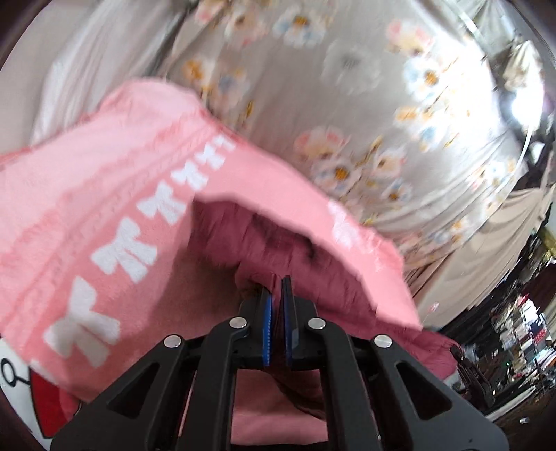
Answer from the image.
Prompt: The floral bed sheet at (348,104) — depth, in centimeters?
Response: Depth: 66 cm.

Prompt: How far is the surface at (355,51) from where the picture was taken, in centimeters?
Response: Depth: 51 cm.

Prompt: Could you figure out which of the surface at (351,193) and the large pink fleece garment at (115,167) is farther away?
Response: The surface at (351,193) is farther.

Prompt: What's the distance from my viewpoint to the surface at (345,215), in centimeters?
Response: 100 cm.

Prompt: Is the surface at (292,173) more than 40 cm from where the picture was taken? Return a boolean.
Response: True

